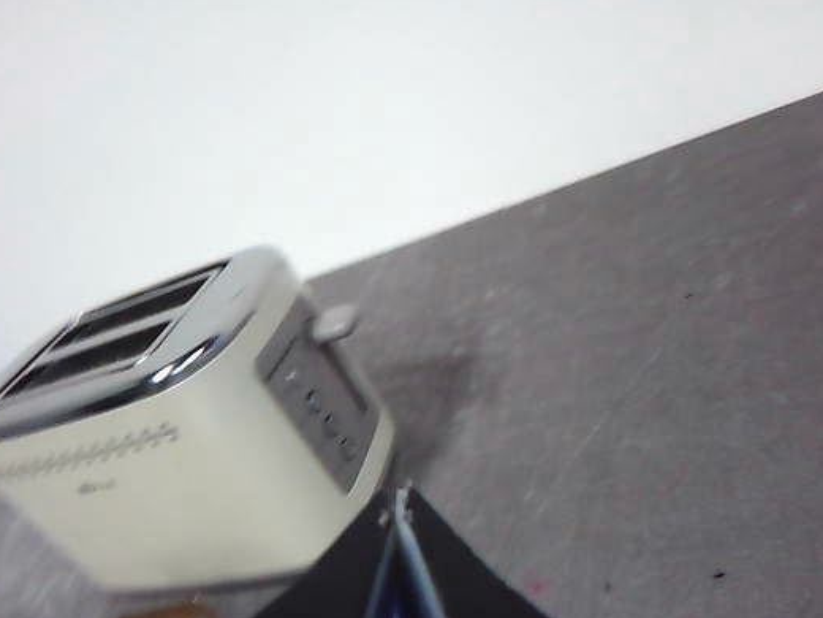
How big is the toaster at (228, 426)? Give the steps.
True span ≈ 24.7 cm
Edges: (15, 508), (364, 375)
Span in pixels = sqrt((364 - 15)^2 + (508 - 375)^2) = 373 px
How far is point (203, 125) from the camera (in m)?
0.814
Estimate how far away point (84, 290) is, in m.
1.015
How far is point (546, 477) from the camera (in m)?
0.437
